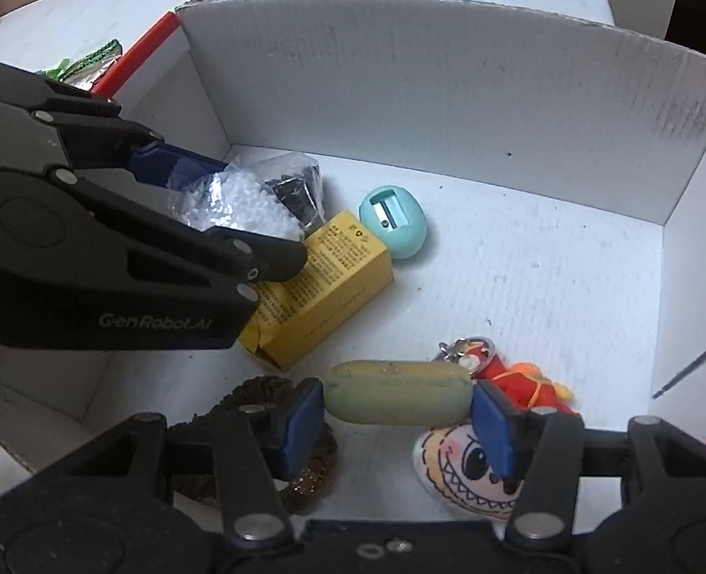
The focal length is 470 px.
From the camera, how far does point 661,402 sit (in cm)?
16.2

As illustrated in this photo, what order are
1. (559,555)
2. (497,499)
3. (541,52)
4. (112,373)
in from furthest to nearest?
(112,373) > (541,52) > (497,499) > (559,555)

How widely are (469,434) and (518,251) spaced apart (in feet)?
0.37

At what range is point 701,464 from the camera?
64mm

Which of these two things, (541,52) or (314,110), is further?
(314,110)

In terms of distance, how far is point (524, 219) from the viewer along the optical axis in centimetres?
23.3

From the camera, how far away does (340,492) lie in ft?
0.61

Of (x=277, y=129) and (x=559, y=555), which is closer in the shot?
(x=559, y=555)

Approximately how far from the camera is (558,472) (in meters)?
0.07

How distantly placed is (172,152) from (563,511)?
184 mm

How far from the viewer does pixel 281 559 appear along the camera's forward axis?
0.170 feet

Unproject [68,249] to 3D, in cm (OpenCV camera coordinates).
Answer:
(-6.4, -0.8, 9.3)

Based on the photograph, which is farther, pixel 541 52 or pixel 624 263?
pixel 624 263

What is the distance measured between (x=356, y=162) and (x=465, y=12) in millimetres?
119

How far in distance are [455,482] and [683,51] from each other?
0.18 m

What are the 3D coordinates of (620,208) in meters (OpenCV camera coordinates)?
(0.140, -0.041, 0.220)

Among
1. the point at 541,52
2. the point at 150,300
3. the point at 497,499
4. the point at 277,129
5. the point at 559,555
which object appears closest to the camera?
the point at 559,555

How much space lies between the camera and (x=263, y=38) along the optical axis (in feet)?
0.70

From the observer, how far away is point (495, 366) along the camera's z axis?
0.18m

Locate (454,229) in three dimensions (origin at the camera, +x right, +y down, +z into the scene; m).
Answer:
(0.052, -0.029, 0.238)

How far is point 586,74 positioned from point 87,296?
19.3 centimetres

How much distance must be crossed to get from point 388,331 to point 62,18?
729 mm

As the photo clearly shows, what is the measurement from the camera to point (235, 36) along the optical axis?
0.22m
